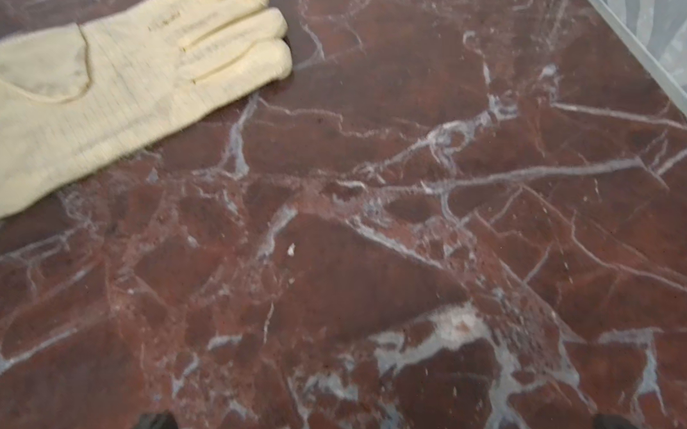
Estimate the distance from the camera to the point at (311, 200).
~237 mm
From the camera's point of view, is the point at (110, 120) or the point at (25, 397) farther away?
the point at (110, 120)
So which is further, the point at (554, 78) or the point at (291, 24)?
the point at (291, 24)
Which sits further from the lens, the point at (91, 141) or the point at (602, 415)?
the point at (91, 141)
